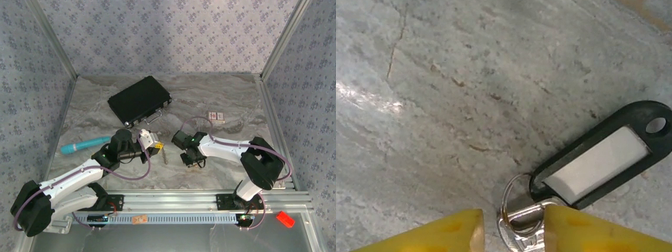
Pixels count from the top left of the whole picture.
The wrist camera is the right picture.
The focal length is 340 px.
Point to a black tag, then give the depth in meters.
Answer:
(604,156), 0.100 meters

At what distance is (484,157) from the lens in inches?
4.03

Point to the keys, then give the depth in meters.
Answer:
(524,232), 0.113 meters

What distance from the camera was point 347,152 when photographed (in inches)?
3.92

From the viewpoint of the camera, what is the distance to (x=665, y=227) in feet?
0.384

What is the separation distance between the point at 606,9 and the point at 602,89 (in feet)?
0.073

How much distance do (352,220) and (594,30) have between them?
92 millimetres

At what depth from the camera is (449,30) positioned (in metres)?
0.086

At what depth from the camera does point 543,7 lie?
0.278ft

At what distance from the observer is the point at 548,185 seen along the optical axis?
10.5 centimetres

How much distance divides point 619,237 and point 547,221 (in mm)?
20

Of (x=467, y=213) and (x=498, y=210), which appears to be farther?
(x=498, y=210)

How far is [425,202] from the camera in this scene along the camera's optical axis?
0.355ft

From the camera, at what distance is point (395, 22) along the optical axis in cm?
8.5

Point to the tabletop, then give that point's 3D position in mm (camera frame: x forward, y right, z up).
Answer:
(406, 16), at (84, -25, 28)

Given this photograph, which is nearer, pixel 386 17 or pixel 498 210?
pixel 386 17

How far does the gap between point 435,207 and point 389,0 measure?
6.3 cm

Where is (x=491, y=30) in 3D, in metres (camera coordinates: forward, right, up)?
(0.087, -0.003, 0.025)

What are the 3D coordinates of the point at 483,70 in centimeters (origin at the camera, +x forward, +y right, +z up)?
(9.1, -0.6, 1.5)
